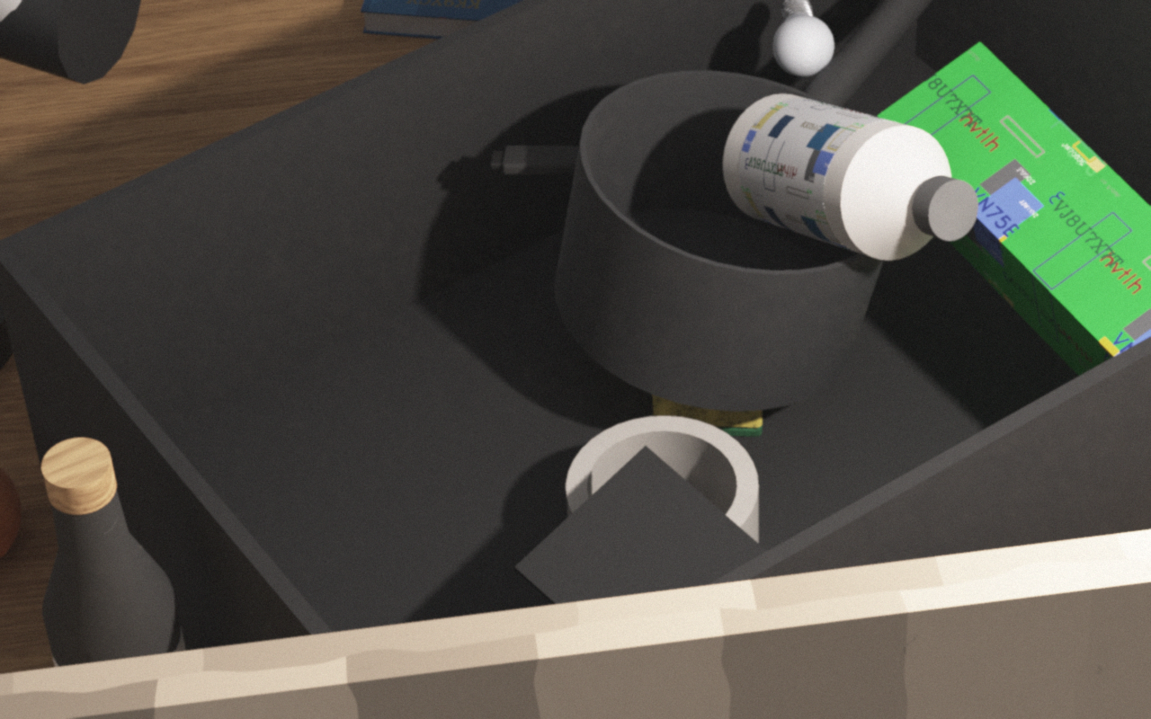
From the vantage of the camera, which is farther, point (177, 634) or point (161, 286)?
point (161, 286)

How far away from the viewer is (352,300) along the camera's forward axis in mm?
1687

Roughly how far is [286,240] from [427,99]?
10.6 centimetres

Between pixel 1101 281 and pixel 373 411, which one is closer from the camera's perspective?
pixel 1101 281

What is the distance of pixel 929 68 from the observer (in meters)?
1.845

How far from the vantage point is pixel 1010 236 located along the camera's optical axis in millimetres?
1528

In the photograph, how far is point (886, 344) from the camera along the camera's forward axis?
5.512 ft

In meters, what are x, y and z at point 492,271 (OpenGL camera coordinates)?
(-0.047, 0.050, -1.734)

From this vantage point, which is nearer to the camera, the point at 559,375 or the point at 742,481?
the point at 742,481

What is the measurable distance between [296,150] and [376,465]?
0.571 ft

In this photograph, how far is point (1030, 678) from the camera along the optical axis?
0.937 m

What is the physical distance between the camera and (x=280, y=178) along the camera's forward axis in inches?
62.93

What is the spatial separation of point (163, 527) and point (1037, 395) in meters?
0.486

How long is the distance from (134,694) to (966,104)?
30.92 inches

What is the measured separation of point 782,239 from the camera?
1694 mm

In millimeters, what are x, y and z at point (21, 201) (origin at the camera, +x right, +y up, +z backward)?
(-326, 93, -1798)

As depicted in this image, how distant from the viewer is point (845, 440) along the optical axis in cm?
163.0
